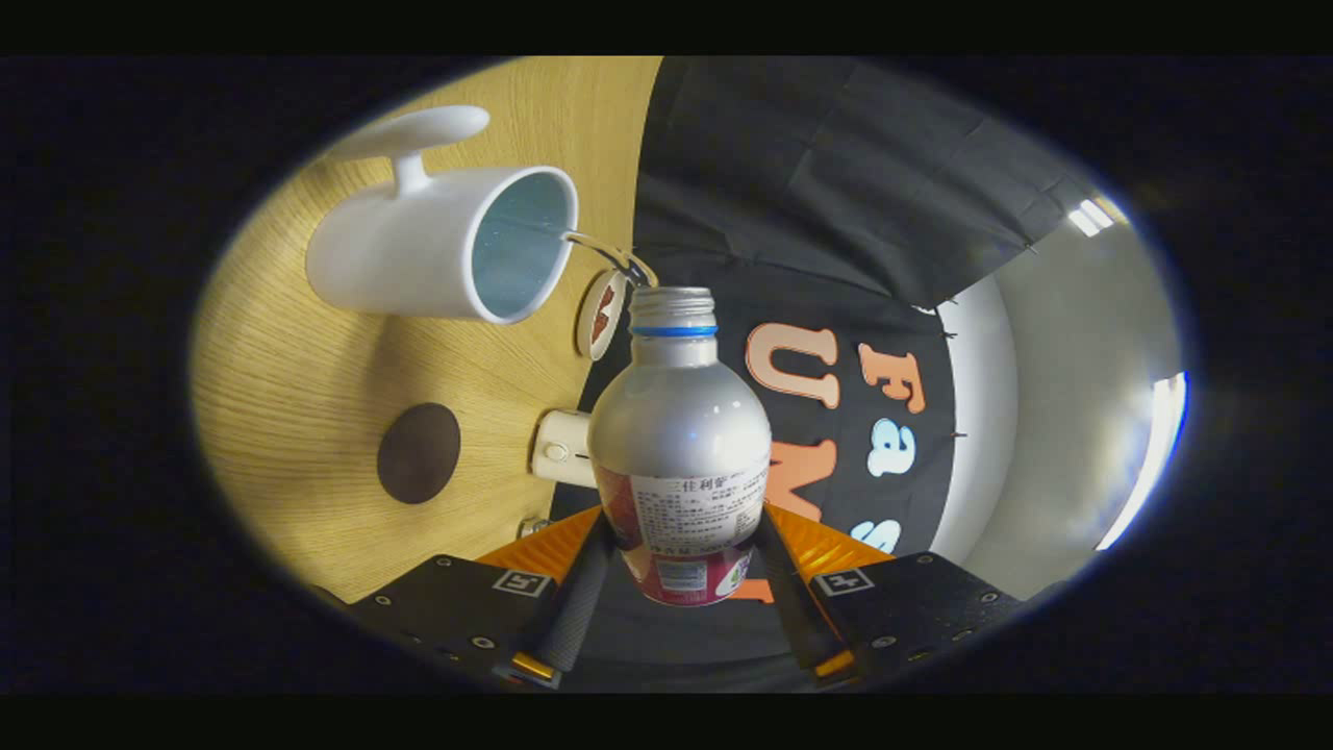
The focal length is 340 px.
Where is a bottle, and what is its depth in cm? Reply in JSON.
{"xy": [678, 430], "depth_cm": 9.6}
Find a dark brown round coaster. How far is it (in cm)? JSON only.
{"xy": [419, 446], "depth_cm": 19.8}
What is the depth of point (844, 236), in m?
0.815
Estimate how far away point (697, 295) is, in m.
0.100
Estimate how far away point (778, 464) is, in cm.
86.9
